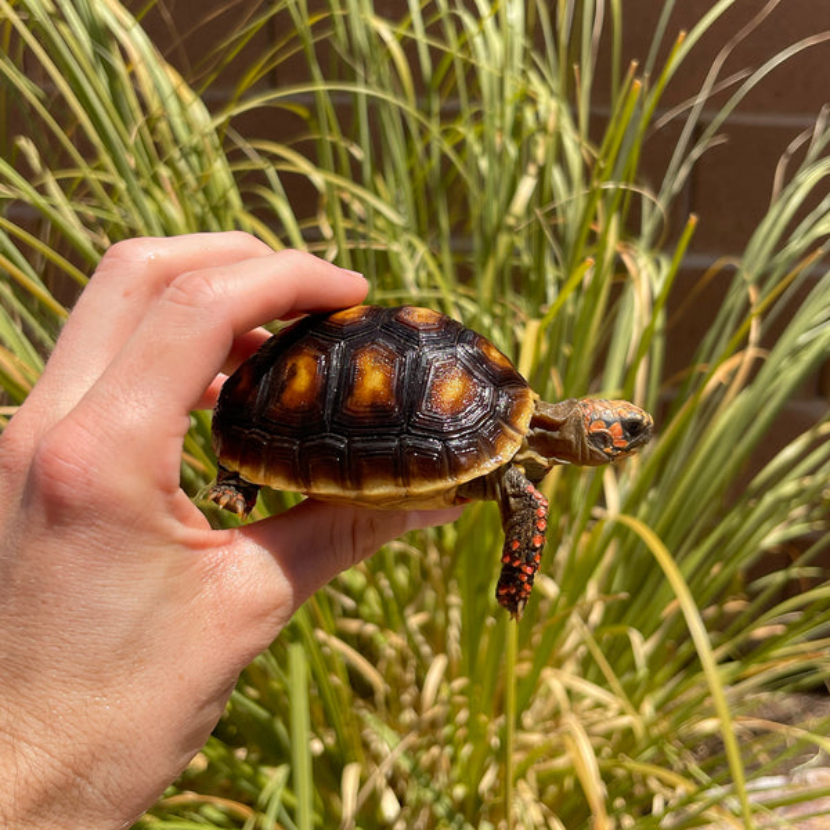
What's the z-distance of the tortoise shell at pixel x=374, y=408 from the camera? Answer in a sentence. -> The depth of the tortoise shell at pixel x=374, y=408 is 35.7 cm.
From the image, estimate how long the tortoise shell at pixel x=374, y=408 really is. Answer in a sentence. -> The estimate for the length of the tortoise shell at pixel x=374, y=408 is 9.2 cm.
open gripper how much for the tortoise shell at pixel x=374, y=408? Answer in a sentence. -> The width of the tortoise shell at pixel x=374, y=408 is 5.7 cm.
